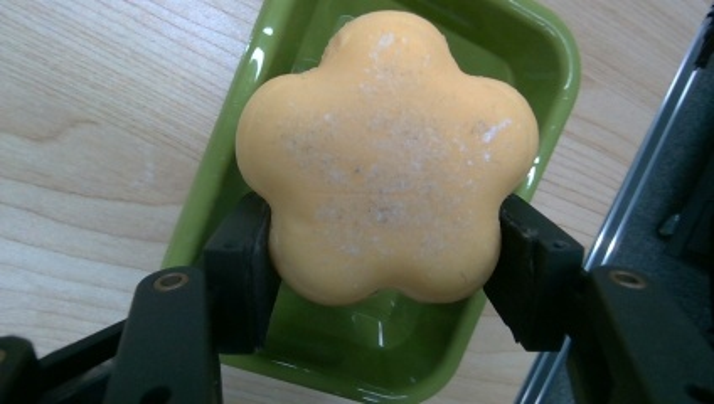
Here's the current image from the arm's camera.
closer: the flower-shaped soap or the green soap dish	flower-shaped soap
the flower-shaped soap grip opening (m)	0.060
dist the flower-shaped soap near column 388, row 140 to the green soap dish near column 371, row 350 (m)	0.088
